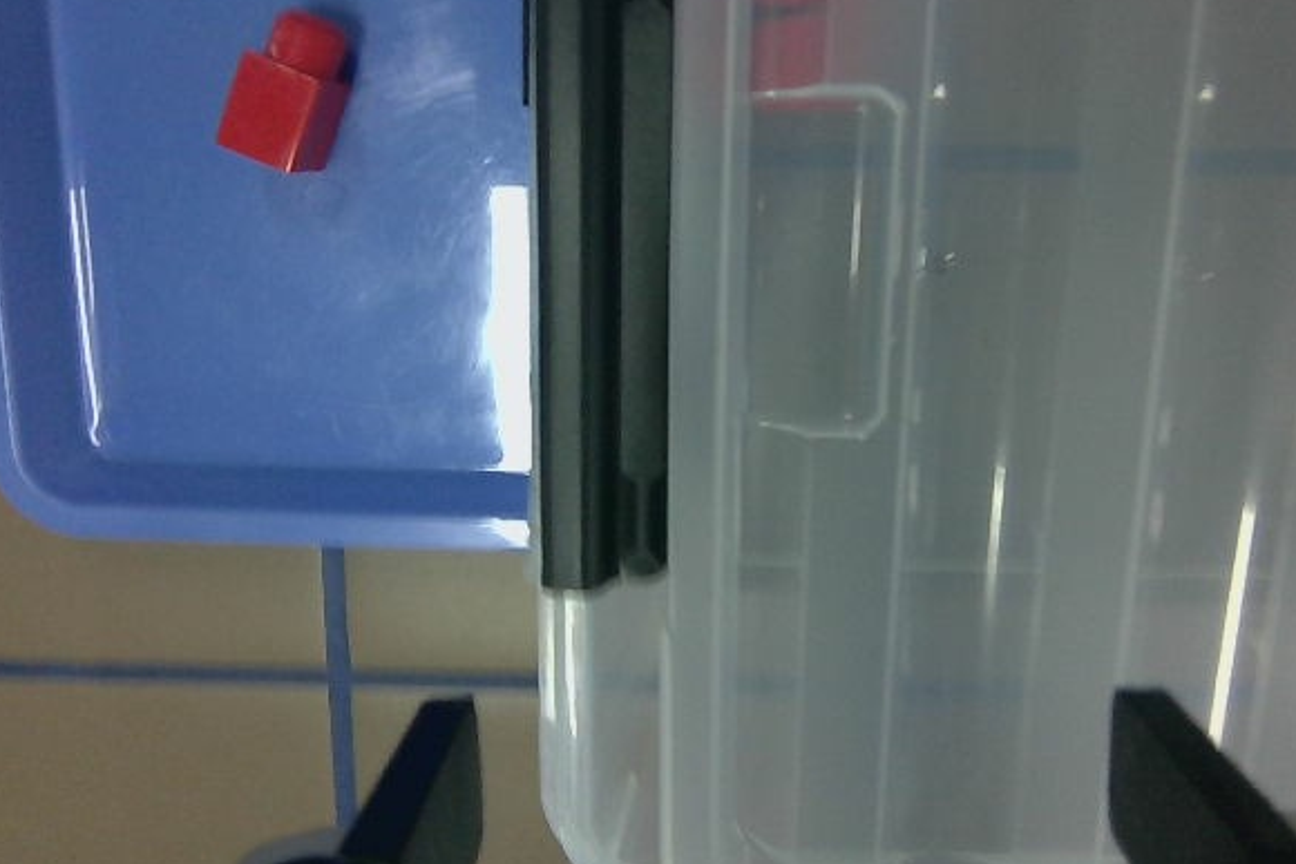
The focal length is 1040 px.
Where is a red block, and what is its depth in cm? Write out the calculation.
Position in the image: (287, 101)
Endpoints: (265, 165), (315, 16)
Apparent size = sqrt((315 - 265)**2 + (165 - 16)**2) = 157 px
True size ~ 5.9 cm
Depth = focal length * true size / apparent size = 1040 * 5.9 / 157 = 39.1 cm
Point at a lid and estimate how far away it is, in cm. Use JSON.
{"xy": [242, 351], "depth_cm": 43.4}
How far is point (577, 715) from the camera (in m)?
0.283
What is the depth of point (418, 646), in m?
0.461
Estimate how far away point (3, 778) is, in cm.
47.8
